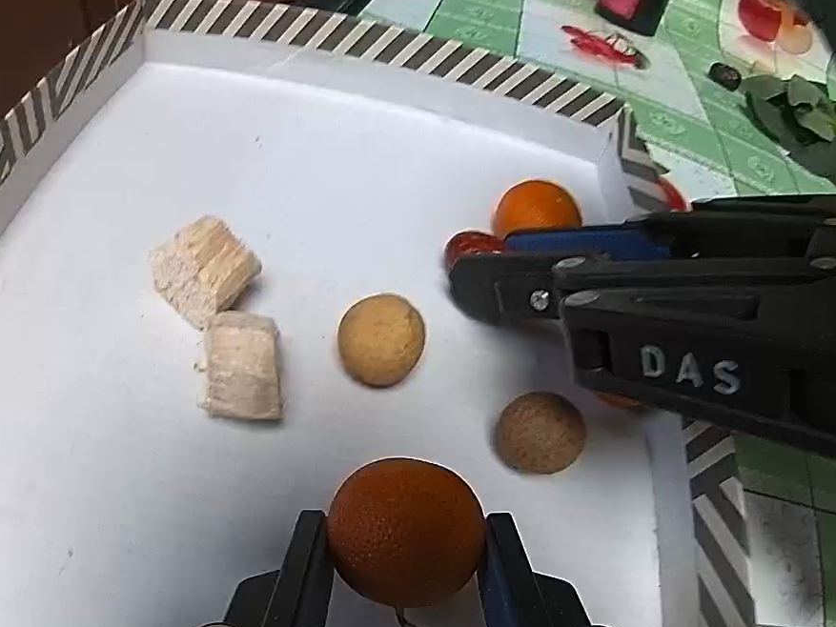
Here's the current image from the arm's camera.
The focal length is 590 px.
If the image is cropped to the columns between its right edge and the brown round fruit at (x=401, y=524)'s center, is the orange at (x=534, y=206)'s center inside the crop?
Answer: yes
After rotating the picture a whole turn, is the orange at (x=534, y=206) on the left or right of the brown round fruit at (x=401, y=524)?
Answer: right
